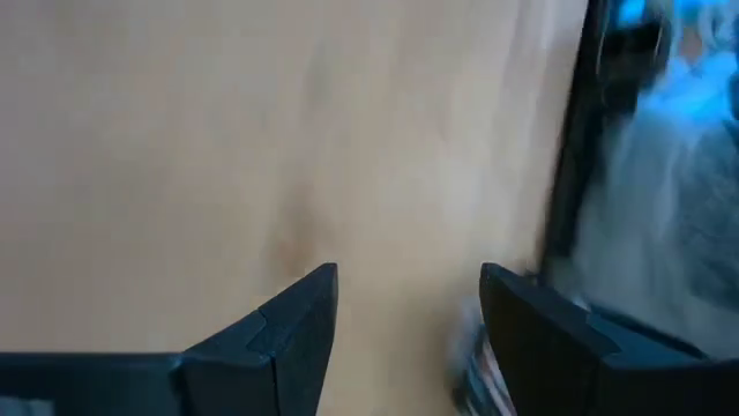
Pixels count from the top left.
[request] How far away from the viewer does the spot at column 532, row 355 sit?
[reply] 7.7 cm
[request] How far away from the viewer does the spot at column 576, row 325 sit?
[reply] 6.8 cm
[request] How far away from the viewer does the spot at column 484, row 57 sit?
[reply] 27.1 cm
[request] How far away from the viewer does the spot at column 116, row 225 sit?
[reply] 14.2 cm
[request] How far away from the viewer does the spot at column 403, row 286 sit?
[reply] 23.2 cm
